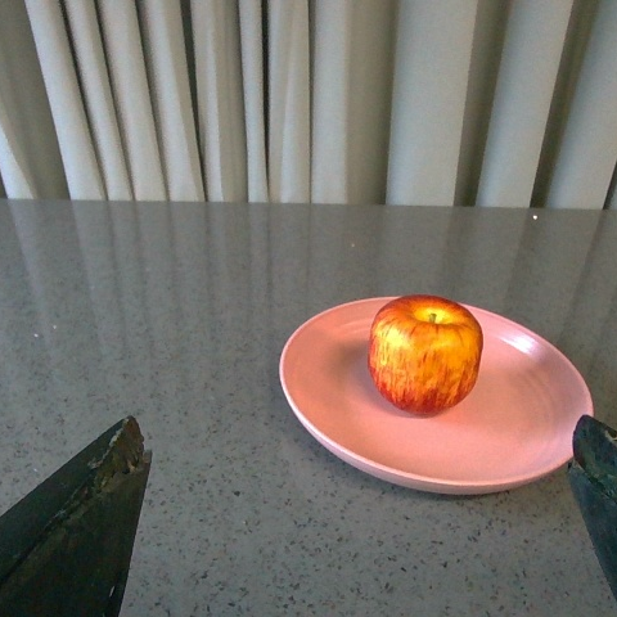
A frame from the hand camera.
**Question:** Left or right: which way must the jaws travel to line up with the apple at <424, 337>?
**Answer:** Right.

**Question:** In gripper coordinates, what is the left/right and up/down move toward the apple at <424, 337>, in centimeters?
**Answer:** Right by 6.1 cm, down by 8.9 cm.

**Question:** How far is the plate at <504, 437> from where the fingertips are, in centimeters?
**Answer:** Approximately 24.6 cm.

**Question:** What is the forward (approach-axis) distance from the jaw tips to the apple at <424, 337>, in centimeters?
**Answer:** Approximately 17.2 cm.

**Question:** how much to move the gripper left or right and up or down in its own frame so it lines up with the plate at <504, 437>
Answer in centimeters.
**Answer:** Right by 11.5 cm, down by 15.1 cm.

